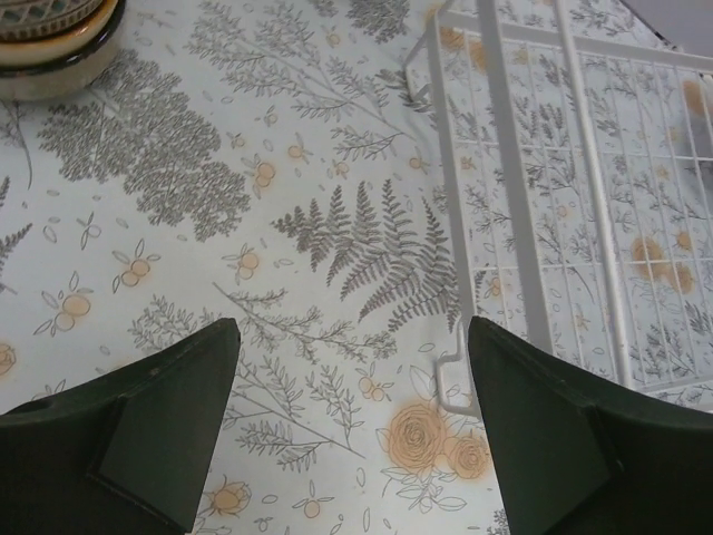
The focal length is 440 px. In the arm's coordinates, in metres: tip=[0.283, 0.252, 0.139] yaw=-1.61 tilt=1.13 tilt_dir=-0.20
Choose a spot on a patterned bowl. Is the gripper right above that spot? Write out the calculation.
Patterned bowl: at (26, 19)
Spot straight below the gripper: (290, 349)
Gap right in the image ≈ -0.122 m
Gap up in the image ≈ 0.116 m
Image right, in the arm's axes = (cos(yaw), sin(yaw)) = (cos(-1.61), sin(-1.61)) = (-0.039, -0.999)
Image up, in the arm's axes = (-sin(yaw), cos(yaw)) = (0.999, -0.039)
Move = gap right × image right + gap up × image up = -0.122 × (-0.039, -0.999) + 0.116 × (0.999, -0.039) = (0.121, 0.117) m
Goal = tip + move = (0.283, 0.252) + (0.121, 0.117) = (0.404, 0.369) m
Length of the move = √(0.121² + 0.117²) = 0.168 m
Lined up (within 0.02 m)? 0.168 ≥ 0.02, so no
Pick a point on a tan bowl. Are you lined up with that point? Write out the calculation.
Tan bowl: at (28, 52)
Spot straight below the gripper: (290, 349)
Gap right in the image ≈ -0.127 m
Gap up in the image ≈ 0.115 m
Image right, in the arm's axes = (cos(yaw), sin(yaw)) = (cos(-1.61), sin(-1.61)) = (-0.039, -0.999)
Image up, in the arm's axes = (-sin(yaw), cos(yaw)) = (0.999, -0.039)
Move = gap right × image right + gap up × image up = -0.127 × (-0.039, -0.999) + 0.115 × (0.999, -0.039) = (0.120, 0.122) m
Goal = tip + move = (0.283, 0.252) + (0.120, 0.122) = (0.403, 0.374) m
Length of the move = √(0.120² + 0.122²) = 0.171 m
Lined up (within 0.02 m)? 0.171 ≥ 0.02, so no
